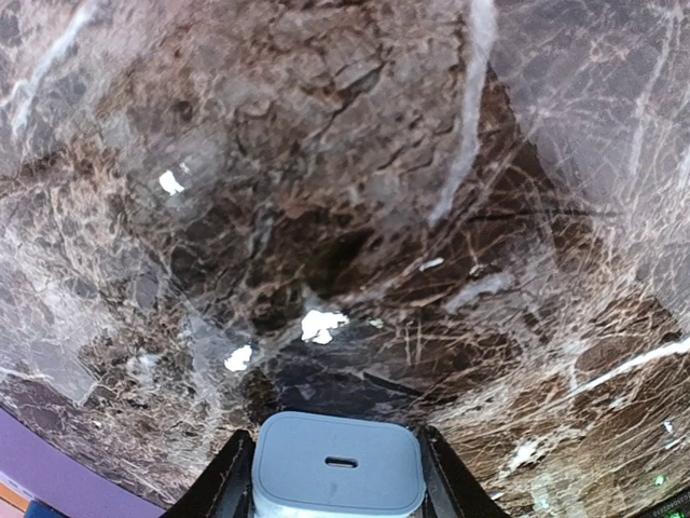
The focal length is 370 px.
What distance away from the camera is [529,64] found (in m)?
0.047

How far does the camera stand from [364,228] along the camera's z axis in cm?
6.4

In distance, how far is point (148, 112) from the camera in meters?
0.055

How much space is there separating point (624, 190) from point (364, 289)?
56 mm

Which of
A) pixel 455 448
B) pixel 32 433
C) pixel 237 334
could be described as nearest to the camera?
pixel 237 334

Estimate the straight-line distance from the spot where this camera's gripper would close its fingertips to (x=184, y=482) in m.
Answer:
0.088

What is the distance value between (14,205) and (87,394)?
0.071 meters

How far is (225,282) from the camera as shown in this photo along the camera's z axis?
0.237 ft

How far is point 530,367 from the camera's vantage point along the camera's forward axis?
0.080m

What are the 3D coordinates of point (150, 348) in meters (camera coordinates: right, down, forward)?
(-0.048, 0.023, 0.086)

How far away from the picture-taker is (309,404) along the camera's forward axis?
0.091 meters

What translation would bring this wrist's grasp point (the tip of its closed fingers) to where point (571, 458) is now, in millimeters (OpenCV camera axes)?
(89, 23, 12)

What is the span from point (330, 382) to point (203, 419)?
0.046 m

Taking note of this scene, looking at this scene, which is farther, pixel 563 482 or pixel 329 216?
pixel 563 482

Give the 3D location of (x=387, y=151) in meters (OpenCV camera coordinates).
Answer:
(0.008, -0.017, 0.057)

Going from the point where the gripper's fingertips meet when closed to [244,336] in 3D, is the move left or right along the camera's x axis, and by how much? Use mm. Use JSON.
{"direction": "left", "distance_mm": 21}

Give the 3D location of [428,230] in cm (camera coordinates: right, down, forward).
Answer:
(1.6, -0.5, 6.3)

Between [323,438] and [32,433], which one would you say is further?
[32,433]

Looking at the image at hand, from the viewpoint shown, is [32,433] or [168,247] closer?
[168,247]

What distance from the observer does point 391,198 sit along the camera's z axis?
0.200ft

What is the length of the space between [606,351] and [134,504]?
22.4 cm

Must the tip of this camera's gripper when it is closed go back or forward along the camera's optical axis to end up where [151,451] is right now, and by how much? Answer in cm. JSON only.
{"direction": "forward", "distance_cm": 2.5}

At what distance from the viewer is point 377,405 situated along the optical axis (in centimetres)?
8.9

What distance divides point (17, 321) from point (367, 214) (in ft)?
0.378

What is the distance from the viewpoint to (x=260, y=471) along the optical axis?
0.242ft

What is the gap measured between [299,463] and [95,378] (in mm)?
72

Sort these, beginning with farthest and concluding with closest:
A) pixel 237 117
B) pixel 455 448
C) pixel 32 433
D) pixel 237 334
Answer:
pixel 32 433 → pixel 455 448 → pixel 237 334 → pixel 237 117
